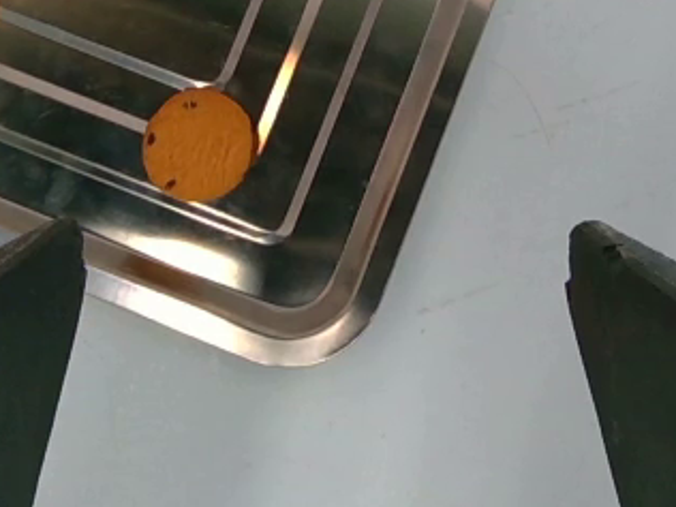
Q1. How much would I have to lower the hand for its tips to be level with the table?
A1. 0.172 meters

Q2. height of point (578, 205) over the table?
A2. 0.000 meters

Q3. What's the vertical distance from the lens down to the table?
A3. 0.322 meters

